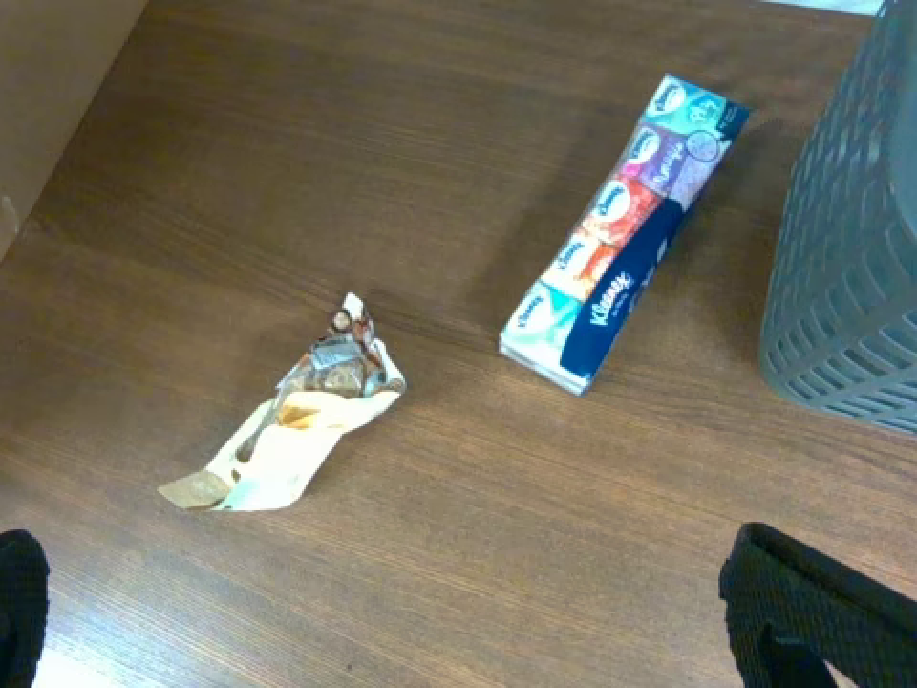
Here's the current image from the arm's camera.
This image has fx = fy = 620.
For the basket near column 895, row 308, the stationary target, which direction must the wrapper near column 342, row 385 be moved horizontally in the image?
=> Right.
When the basket near column 895, row 308 is moved over to the wrapper, does it end up farther from the camera or closer to it?
=> Farther.
